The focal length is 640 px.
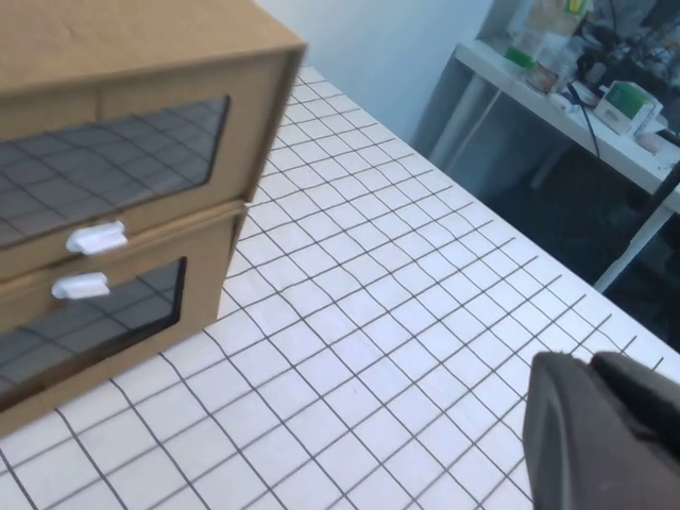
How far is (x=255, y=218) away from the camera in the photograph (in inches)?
28.49

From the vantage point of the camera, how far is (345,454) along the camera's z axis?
0.54m

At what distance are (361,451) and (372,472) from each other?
0.064 feet

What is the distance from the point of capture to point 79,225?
390 mm

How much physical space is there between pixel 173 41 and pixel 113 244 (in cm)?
13.0

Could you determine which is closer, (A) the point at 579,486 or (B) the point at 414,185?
(A) the point at 579,486

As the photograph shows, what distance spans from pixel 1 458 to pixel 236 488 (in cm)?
16.6

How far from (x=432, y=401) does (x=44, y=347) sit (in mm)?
339

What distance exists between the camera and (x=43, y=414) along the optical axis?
48.6 cm

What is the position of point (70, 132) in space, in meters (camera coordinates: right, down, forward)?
(-0.142, -0.067, 0.340)

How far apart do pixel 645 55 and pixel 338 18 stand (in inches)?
26.87

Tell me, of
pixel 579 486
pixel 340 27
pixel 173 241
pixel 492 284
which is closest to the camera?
pixel 579 486

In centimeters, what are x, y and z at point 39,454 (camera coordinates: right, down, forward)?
(-21.6, 13.8, 46.6)

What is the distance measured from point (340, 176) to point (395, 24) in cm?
50.3

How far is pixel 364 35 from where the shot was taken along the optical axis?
1158mm

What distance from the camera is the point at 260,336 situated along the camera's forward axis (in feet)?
1.98

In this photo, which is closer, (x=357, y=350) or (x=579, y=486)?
(x=579, y=486)

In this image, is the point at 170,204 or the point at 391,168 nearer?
the point at 170,204

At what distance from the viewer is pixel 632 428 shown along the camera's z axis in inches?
3.51

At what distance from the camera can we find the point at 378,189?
2.737 feet

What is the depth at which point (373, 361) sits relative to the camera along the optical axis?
62.0 centimetres

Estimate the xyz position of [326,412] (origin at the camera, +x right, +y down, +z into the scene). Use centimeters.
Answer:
(-1.4, 13.2, 56.3)

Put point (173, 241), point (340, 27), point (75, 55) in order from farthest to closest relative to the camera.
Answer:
point (340, 27)
point (173, 241)
point (75, 55)
